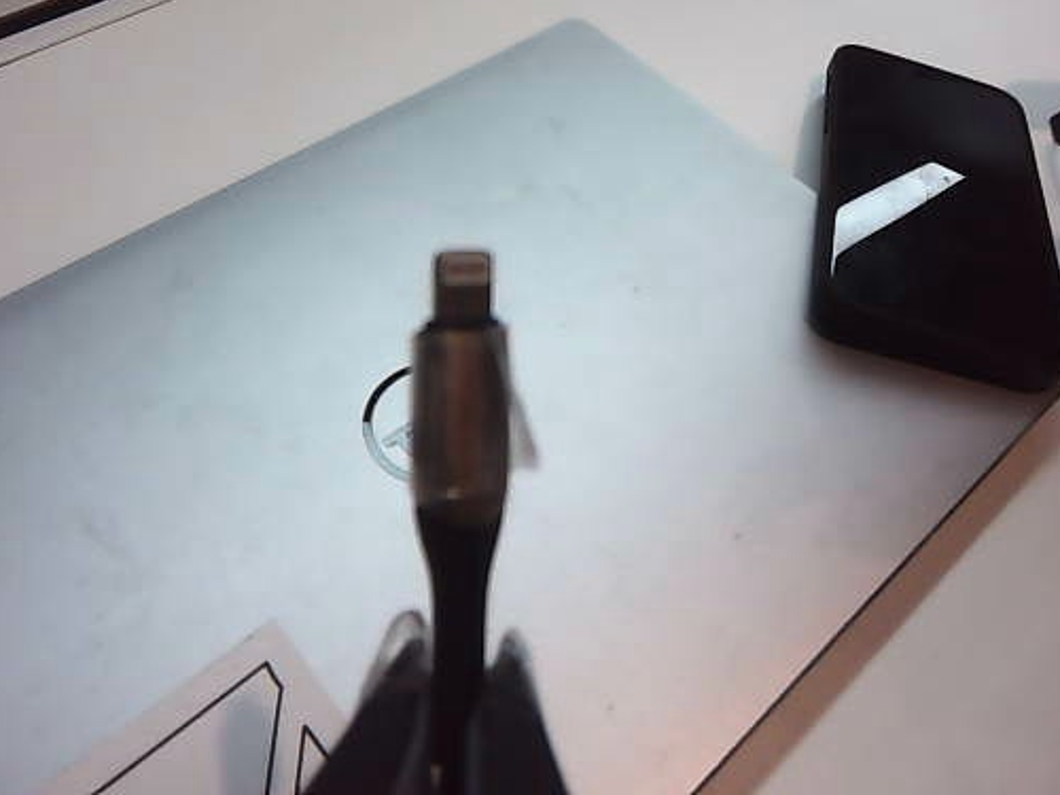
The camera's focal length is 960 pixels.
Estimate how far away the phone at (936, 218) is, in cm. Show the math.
Actual size ≈ 8.5 cm
Edge pixels: (817, 208), (1049, 228)
Size in pixels = √((1049 - 817)² + (228 - 208)²) = 233 px
Distance from the camera = focal length · actual size / size in pixels = 960 · 8.5 / 233 = 35.0 cm
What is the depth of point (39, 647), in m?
0.23
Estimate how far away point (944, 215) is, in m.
0.34
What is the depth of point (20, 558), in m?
0.24
